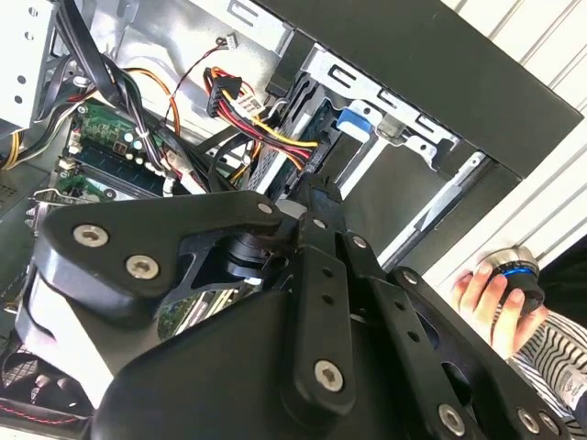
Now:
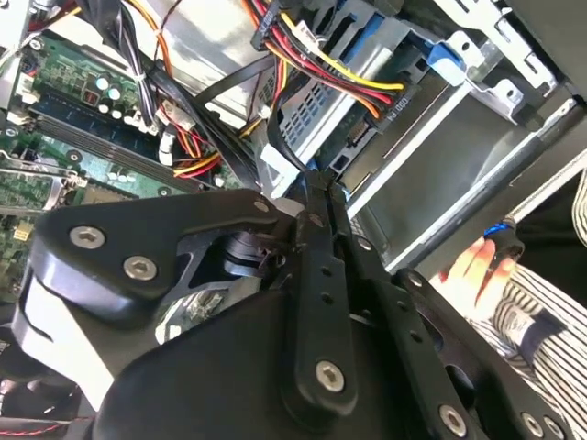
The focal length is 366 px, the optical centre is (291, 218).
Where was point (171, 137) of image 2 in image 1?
[172, 180]
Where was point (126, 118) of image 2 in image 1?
[146, 164]
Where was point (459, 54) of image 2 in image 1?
[363, 116]
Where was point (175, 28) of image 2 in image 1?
[189, 93]
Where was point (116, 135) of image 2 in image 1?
[138, 177]
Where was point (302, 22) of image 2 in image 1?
[244, 95]
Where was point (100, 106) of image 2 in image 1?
[127, 155]
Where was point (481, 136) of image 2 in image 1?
[429, 182]
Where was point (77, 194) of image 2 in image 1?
hidden
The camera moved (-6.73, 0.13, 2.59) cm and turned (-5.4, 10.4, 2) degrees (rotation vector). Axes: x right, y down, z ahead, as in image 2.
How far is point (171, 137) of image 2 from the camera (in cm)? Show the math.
Same point in image 1: (172, 180)
Lens distortion: small
With the camera's turn undone = (172, 180) rotated by (5.4, -10.4, -2) degrees = (88, 146)
Disparity in x = 88 − 171 = -83 px
Pixels from centre = 88 − 291 = -203 px
Depth = (focal length × move right − pixels from centre × move ahead) / disparity = (366 × (-6.73) − (-203) × 2.59) / (-83) = (-2463.18 − (-525.77)) / (-83) = -1937.41 / (-83) = 23.3 cm
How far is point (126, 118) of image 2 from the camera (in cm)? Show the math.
Same point in image 1: (146, 164)
Lens distortion: small
With the camera's turn undone = (146, 164) rotated by (5.4, -10.4, -2) degrees = (56, 128)
Disparity in x = 56 − 126 = -70 px
Pixels from centre = 56 − 291 = -235 px
Depth = (focal length × move right − pixels from centre × move ahead) / disparity = (366 × (-6.73) − (-235) × 2.59) / (-70) = (-2463.18 − (-608.65)) / (-70) = -1854.53 / (-70) = 26.5 cm
